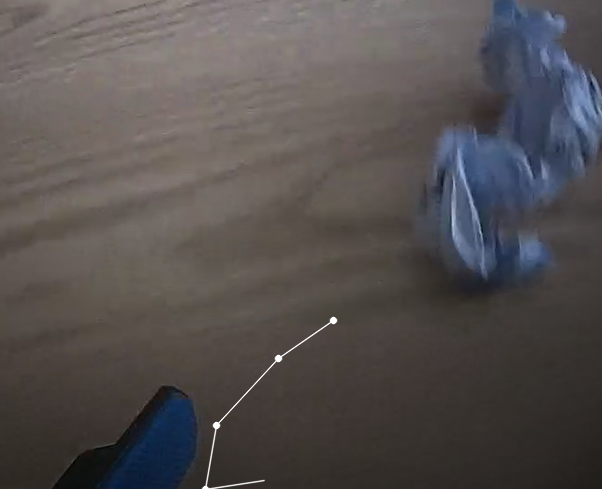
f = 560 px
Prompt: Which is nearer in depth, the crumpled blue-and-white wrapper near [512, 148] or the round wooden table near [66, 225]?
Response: the crumpled blue-and-white wrapper

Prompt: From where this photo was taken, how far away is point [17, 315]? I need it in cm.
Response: about 15.7 centimeters

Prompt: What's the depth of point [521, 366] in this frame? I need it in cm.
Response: about 13.2 centimeters

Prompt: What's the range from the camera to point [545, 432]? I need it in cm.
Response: about 12.1 centimeters

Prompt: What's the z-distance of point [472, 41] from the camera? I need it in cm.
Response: about 20.4 centimeters

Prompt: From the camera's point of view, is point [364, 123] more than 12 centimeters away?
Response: yep

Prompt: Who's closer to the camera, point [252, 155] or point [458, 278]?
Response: point [458, 278]

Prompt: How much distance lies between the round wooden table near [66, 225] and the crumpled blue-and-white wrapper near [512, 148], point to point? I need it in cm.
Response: about 13.9 centimeters

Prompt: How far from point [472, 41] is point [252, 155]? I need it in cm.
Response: about 10.0 centimeters

